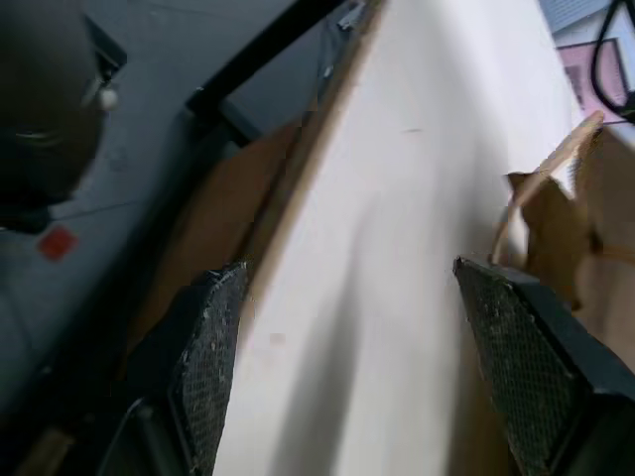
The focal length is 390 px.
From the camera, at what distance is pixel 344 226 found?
14.2cm

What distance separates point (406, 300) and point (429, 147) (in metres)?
0.090

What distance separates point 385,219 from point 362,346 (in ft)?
0.176

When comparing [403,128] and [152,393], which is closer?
[152,393]

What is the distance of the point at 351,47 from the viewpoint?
184 millimetres

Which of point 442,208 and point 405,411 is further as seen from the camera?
point 442,208

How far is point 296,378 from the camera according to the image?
112 millimetres

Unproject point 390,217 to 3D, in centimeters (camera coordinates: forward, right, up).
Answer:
(16.3, 3.2, 0.8)

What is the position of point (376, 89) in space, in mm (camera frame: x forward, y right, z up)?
(177, 29, 67)

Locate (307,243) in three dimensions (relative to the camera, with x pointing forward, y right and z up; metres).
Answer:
(0.126, -0.002, -0.002)

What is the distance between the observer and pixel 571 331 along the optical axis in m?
0.067

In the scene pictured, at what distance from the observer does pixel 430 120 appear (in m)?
0.213

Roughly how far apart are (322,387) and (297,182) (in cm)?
6.7

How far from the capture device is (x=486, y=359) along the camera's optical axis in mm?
89

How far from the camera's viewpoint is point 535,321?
0.229 feet

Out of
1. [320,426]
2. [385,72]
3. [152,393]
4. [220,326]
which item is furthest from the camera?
[385,72]

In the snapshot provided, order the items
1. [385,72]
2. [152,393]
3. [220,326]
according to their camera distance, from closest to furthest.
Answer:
[152,393] → [220,326] → [385,72]

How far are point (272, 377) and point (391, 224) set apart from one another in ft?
0.276

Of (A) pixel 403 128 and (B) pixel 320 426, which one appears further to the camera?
(A) pixel 403 128

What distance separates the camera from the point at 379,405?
133 millimetres

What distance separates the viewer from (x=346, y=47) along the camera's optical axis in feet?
0.618

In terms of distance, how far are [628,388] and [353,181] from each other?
0.108 meters
